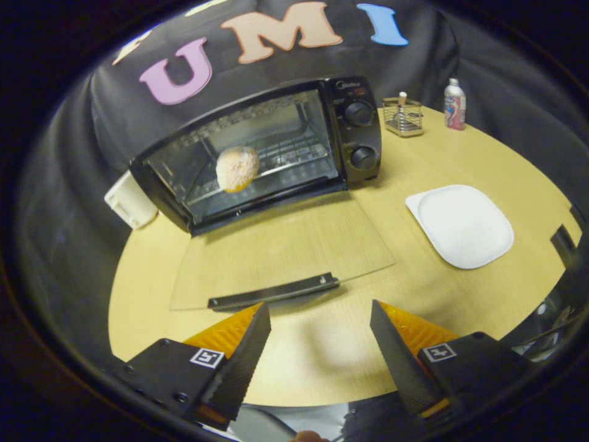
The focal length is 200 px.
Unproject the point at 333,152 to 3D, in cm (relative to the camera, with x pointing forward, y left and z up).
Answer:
(25.3, -5.0, 10.6)

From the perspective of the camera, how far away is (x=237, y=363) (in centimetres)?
6.7

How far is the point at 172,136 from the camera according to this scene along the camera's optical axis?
193mm

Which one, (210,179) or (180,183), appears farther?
(210,179)

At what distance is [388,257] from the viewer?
0.218 m

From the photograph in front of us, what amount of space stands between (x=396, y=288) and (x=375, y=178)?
0.219 m

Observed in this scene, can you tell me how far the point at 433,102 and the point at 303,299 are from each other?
38.25 inches

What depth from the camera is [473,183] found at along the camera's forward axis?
245 mm

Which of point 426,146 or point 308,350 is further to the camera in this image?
point 426,146

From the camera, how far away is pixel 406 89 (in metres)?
0.531

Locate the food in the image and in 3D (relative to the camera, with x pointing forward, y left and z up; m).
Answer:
(236,168), at (0.235, 0.073, 0.074)

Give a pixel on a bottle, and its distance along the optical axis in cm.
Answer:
(454, 104), 31.4 cm

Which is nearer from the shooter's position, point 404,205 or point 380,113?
point 404,205

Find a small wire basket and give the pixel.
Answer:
(403, 116)

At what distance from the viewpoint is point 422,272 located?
0.189 metres

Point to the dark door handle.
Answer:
[274, 291]

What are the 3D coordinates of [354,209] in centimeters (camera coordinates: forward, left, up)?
(28.6, -8.8, 2.0)

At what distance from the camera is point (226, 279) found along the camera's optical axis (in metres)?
0.269

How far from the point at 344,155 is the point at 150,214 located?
54.1 cm

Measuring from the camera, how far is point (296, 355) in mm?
170

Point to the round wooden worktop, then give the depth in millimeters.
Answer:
(316, 361), 159 millimeters

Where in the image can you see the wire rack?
(291, 156)

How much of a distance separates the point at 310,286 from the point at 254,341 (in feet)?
0.315
